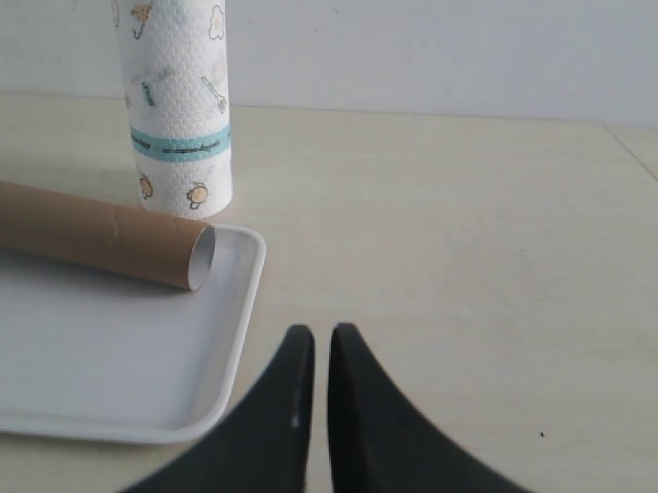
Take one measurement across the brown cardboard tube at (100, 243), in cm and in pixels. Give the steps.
Real size ≈ 4.7 cm
Edge pixels: (95, 268), (110, 203)
Size in pixels = √((110 − 95)² + (268 − 203)²) = 67 px
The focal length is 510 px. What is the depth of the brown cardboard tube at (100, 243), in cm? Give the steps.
Depth = focal length × real size ÷ size in pixels = 510 × 4.7 ÷ 67 = 35.8 cm
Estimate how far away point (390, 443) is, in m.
0.071
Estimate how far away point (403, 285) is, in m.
0.392
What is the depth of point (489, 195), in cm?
50.9
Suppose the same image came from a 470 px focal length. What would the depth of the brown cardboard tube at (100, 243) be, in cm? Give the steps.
Depth = focal length × real size ÷ size in pixels = 470 × 4.7 ÷ 67 = 33.0 cm
